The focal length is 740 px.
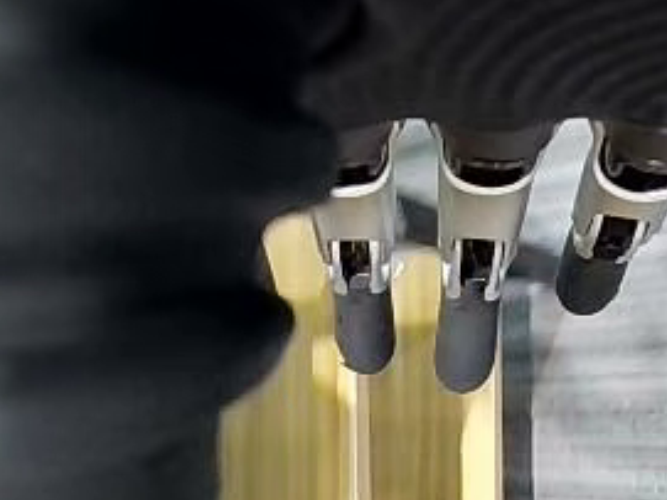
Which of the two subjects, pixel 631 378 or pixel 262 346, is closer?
pixel 262 346

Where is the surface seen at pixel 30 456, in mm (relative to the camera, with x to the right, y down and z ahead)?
(-18, 12, 44)

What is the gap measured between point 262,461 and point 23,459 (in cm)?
42.7

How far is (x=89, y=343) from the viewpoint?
4.6 centimetres

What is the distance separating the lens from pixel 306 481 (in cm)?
43.7

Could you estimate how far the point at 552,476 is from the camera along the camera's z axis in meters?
0.62

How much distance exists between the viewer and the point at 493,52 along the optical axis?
7.3 centimetres

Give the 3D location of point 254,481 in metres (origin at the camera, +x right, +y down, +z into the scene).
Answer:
(-0.051, 0.145, 0.456)

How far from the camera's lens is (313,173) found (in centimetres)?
6.0

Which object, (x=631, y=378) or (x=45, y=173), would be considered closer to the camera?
(x=45, y=173)

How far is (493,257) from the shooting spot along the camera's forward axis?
156mm

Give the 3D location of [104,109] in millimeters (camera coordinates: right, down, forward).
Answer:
(-12, -7, 44)

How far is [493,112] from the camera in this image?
84 mm

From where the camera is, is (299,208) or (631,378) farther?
(631,378)

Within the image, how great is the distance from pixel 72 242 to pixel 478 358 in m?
0.15

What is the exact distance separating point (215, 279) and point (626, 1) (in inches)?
1.68

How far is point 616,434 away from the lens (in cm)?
58.8

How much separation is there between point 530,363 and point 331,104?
615mm

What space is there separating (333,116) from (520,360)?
0.62m

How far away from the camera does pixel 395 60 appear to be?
0.236ft

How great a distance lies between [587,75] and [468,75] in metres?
0.01
